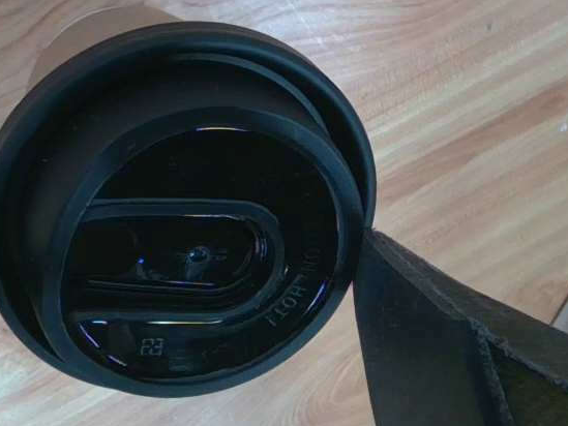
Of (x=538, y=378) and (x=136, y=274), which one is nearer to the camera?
(x=538, y=378)

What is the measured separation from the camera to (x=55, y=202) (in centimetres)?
11.5

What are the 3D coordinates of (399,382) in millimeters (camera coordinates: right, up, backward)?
(19, -29, -124)

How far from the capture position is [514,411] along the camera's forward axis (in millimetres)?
85

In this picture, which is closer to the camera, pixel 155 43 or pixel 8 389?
pixel 155 43

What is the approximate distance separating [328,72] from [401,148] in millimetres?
49

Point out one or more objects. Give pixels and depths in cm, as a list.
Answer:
- coffee (179, 219): 13.0 cm

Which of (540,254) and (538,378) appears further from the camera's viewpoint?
(540,254)

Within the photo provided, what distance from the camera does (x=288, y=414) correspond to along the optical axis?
1.074ft

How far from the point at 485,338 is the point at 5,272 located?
0.089 metres

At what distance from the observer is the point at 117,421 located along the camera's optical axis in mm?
291

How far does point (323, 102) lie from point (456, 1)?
13.5cm

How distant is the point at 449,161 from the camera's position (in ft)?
0.945

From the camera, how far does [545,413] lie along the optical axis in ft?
0.256

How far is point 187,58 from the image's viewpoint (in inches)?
4.96

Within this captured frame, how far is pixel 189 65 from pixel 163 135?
1.7 cm

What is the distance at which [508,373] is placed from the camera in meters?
0.086

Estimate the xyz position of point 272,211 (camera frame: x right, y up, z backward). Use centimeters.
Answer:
(-0.3, 0.0, -13.5)
